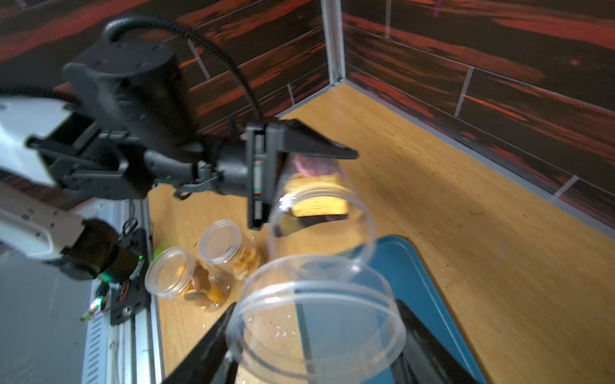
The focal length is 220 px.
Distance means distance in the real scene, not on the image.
Prompt: Tell me how far it is between pixel <454, 113> and pixel <303, 156>. Round it.
Response: 47 centimetres

Prompt: What's the distance from my viewpoint to pixel <113, 295>? Round it.
Response: 43 centimetres

Prompt: How much further away from here is pixel <303, 156> than pixel <311, 319>? Round it.
Response: 11 centimetres

Prompt: Compute the depth of pixel <454, 113> in camera coordinates. Round it.
Response: 49 centimetres

Prompt: Which has the larger distance to the camera, pixel <401, 267> or pixel <414, 167>?
Response: Pixel <414, 167>

Prompt: Is pixel <368, 68> less than 40 centimetres from the camera? (Y/N)
Response: N

Prompt: How much distance lies between pixel <113, 295> and pixel <414, 167>, point to point? Round it.
Response: 68 centimetres

